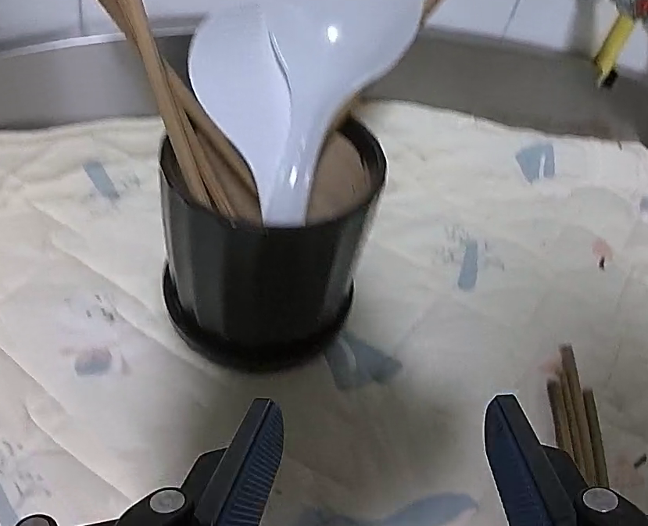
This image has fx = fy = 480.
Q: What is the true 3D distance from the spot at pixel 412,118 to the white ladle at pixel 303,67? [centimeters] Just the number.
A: 16.4
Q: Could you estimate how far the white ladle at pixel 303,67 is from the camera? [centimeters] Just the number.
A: 21.8
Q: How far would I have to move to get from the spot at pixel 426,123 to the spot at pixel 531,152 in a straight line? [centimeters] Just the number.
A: 10.6
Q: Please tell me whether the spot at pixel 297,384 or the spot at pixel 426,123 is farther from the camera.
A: spot at pixel 426,123
